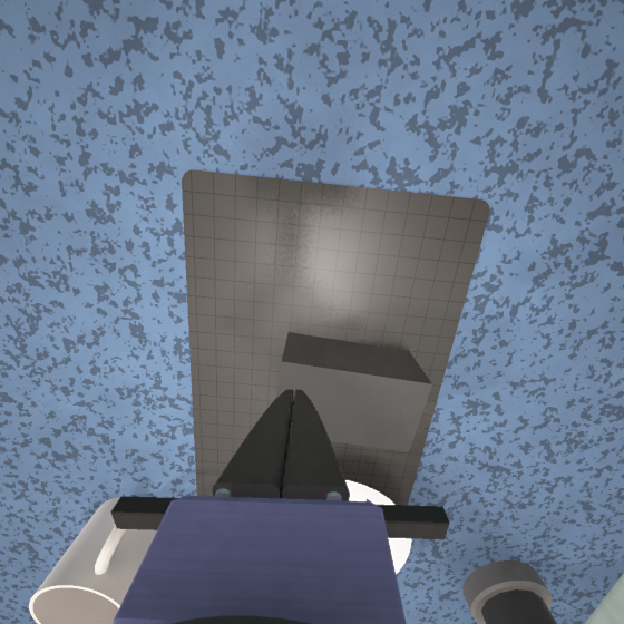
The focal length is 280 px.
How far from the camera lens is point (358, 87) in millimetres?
181

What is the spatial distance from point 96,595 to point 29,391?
21.5 centimetres

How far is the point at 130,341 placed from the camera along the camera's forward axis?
24.0cm

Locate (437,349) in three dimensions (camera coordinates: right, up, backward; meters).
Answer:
(0.106, -0.032, -0.237)

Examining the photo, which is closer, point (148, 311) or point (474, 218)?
point (474, 218)

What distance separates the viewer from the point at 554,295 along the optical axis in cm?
22.3

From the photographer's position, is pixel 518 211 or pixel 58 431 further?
pixel 58 431

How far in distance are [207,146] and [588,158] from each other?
261mm

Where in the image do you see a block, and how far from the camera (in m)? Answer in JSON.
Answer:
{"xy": [358, 389], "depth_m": 0.192}

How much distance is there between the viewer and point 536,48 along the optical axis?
0.569 feet

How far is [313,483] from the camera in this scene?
0.09 meters

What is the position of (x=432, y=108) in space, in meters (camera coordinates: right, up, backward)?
(0.079, 0.133, -0.184)

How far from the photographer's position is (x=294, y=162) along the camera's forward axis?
195mm

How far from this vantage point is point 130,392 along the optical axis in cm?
25.6

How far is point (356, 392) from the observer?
0.634 ft

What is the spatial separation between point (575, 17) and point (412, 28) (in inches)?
3.82

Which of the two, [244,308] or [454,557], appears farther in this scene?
[454,557]

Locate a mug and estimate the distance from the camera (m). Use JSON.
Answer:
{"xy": [91, 573], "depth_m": 0.236}

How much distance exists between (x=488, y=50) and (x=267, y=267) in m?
0.20
